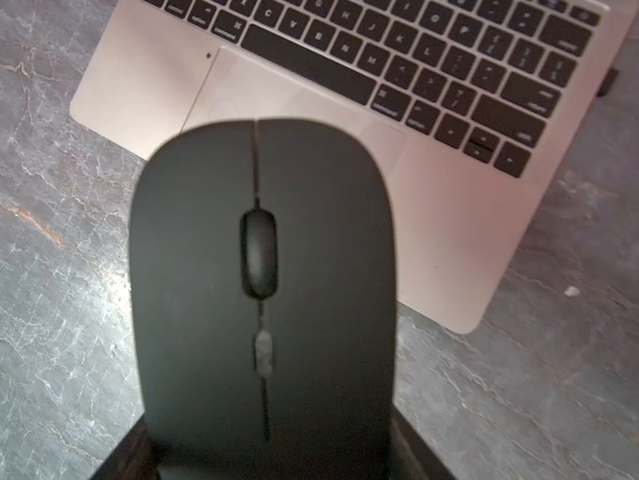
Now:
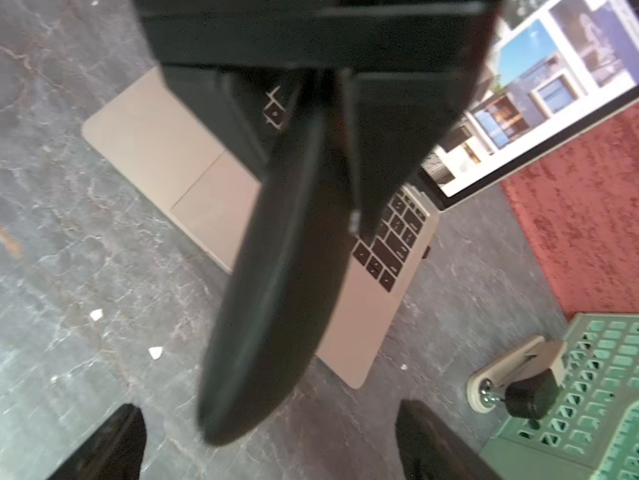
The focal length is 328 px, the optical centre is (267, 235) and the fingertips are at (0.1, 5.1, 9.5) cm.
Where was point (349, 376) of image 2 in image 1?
[449, 319]
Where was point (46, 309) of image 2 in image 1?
[93, 288]
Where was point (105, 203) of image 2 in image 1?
[114, 177]
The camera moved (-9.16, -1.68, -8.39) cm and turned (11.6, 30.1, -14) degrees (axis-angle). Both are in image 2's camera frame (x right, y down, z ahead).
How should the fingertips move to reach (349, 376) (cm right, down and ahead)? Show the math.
Match in image 1: (449, 319)
Lens distortion: small
Without the rotation = (449, 319) rotated by (-11.6, -30.1, 14) degrees = (236, 401)
Disparity in x = 236 − 349 = -113 px
Pixels from centre = 236 − 267 = -31 px
Depth = (focal length × move right − pixels from centre × move ahead) ÷ disparity = (328 × (-9.16) − (-31) × (-8.39)) ÷ (-113) = (-3004.48 − 260.09) ÷ (-113) = -3264.57 ÷ (-113) = 28.9 cm
Right of the camera ≈ 7.2 cm
Down from the camera ≈ 11.6 cm
From the fingertips = (right, down, depth) − fingertips = (7.2, 11.6, 28.9) − (0.1, 5.1, 9.5) = (7.1, 6.5, 19.4) cm
Is that point where the fingertips would close? no
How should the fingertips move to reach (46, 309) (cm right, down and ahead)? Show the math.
Match in image 1: (93, 288)
Lens distortion: small
Without the rotation = (93, 288) rotated by (-11.6, -30.1, 14) degrees = (-316, 313)
Disparity in x = -316 − 46 = -362 px
Pixels from centre = -316 − 267 = -583 px
Depth = (focal length × move right − pixels from centre × move ahead) ÷ disparity = (328 × (-9.16) − (-583) × (-8.39)) ÷ (-362) = (-3004.48 − 4891.37) ÷ (-362) = -7895.85 ÷ (-362) = 21.8 cm
Right of the camera ≈ -14.7 cm
Down from the camera ≈ 4.6 cm
From the fingertips = (right, down, depth) − fingertips = (-14.7, 4.6, 21.8) − (0.1, 5.1, 9.5) = (-14.8, -0.5, 12.3) cm
Is that point where the fingertips would close? no
